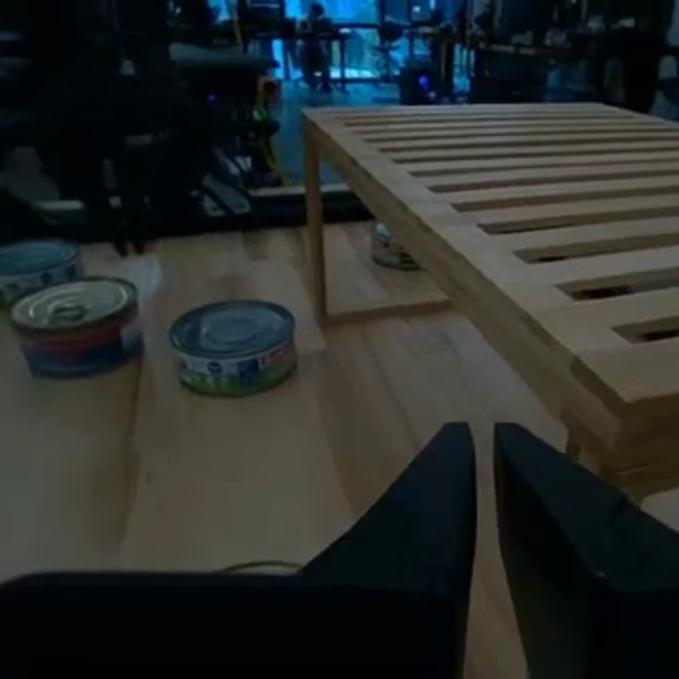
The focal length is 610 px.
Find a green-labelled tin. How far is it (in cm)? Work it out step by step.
Pixel: (231, 336)
Opposite edges: (174, 347), (295, 347)
Size in the image = 295 - 174 = 121 px
Real size: about 8.0 cm
Depth = focal length * real size / size in the image = 610 * 8.0 / 121 = 40.3 cm
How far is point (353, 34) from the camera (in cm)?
397.8
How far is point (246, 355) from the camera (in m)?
0.403
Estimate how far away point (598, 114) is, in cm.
46.9
